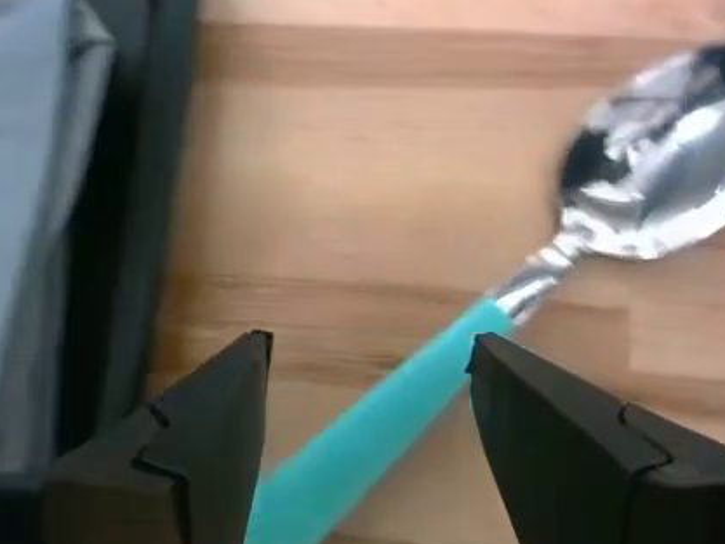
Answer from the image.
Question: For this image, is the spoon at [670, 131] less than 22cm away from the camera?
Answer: Yep.

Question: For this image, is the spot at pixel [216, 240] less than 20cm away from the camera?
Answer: Yep.

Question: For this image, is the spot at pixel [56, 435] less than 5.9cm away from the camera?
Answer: Nope.

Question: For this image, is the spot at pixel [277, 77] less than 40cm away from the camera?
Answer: Yep.

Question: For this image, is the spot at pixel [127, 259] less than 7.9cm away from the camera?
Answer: Nope.

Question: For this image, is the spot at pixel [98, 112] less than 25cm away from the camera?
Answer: Yep.

